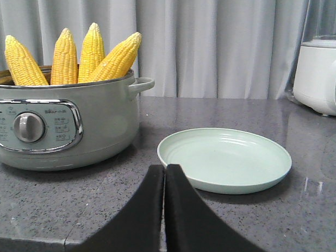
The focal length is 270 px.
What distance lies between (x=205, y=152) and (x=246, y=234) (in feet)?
0.59

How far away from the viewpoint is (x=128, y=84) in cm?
42.6

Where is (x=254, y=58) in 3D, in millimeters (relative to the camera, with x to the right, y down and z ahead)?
(257, -200, 800)

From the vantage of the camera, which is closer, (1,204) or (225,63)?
(1,204)

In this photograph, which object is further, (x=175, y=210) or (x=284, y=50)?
(x=284, y=50)

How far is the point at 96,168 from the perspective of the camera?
1.388 feet

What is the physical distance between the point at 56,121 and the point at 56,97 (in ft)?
0.10

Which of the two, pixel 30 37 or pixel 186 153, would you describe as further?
pixel 30 37

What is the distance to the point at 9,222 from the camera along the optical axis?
0.31m

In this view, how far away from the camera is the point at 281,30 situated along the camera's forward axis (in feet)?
2.55

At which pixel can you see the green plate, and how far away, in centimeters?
[224, 158], 43.5 centimeters

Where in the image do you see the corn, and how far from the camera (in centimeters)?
(74, 57), 52.1 centimeters

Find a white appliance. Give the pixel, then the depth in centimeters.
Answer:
(318, 77), 64.8 centimeters

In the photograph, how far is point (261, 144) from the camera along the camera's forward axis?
17.90 inches

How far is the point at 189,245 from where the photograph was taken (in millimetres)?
63

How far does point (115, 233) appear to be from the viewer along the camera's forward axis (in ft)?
0.22

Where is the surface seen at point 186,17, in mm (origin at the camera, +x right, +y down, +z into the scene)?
(55, -327, 800)

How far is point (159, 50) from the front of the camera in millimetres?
837

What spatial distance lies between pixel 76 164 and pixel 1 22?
75.3 cm

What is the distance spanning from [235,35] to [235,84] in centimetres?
14.4
